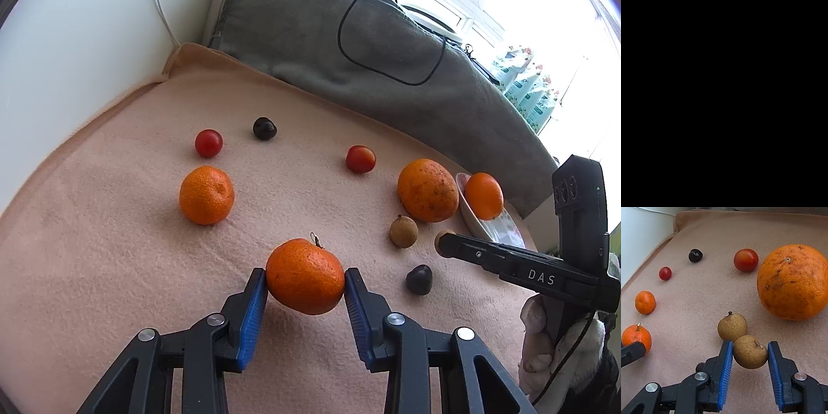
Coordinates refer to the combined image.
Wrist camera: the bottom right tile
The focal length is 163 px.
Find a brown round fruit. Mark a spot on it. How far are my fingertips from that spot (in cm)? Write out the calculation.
Where the fingertips would meet: at (749, 349), depth: about 12.9 cm
Brown round fruit: at (750, 352), depth: about 10.9 cm
Forward = object depth - fingertip depth = 10.9 - 12.9 = -2.0 cm
Right of the fingertips: about 0.1 cm
Down from the fingertips: about -0.3 cm
Distance = sqrt(forward^2 + right^2 + down^2) = sqrt((-2.0)^2 + 0.1^2 + (-0.3)^2) = 2.0 cm
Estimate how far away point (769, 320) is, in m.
0.164
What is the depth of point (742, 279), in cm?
21.0
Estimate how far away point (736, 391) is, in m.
0.130
